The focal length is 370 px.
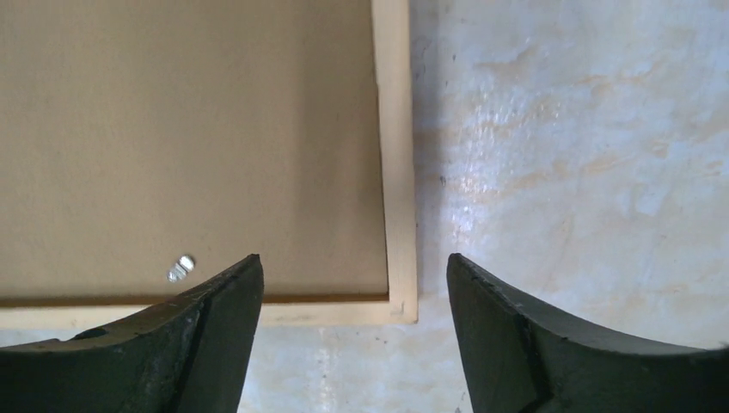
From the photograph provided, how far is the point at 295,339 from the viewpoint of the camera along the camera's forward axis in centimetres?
23.5

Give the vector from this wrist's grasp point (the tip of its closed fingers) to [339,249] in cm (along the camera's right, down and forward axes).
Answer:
(-0.9, 0.1, 4.9)

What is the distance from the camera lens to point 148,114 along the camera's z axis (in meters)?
0.187

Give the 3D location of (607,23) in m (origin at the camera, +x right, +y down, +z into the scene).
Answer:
(0.105, -0.080, 0.160)

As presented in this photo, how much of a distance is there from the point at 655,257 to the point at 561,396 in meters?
0.181

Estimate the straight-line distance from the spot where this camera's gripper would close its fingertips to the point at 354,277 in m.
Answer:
0.055

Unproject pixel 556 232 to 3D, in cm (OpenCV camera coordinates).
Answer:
(10.2, 1.3, 19.7)

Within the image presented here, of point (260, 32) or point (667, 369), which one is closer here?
point (667, 369)

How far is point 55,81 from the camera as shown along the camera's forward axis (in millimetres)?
183

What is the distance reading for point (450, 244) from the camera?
0.667 ft

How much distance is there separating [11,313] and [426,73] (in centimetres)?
29.1

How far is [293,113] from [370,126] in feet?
0.127

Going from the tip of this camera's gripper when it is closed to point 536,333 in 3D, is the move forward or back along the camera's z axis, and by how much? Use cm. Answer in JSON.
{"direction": "back", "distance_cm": 7.4}

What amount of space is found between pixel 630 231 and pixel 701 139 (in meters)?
0.052

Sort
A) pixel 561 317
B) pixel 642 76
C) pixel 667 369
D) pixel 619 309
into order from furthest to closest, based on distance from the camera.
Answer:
pixel 619 309, pixel 642 76, pixel 561 317, pixel 667 369

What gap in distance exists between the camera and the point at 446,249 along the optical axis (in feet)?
0.670

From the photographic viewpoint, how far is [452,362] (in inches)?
9.19

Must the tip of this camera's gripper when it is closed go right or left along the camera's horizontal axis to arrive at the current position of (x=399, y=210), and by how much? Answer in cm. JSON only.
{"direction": "right", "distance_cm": 2.1}

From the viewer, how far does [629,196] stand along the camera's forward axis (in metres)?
0.187

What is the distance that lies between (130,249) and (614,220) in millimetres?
270

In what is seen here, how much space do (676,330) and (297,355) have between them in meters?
0.227

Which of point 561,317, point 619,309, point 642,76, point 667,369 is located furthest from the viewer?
point 619,309

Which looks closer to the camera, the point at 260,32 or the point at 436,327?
the point at 260,32

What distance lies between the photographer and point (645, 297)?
0.679ft

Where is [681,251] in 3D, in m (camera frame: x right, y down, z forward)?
(0.169, 0.023, 0.195)

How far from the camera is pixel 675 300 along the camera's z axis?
206 millimetres

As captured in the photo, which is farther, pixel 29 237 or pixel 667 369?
pixel 29 237
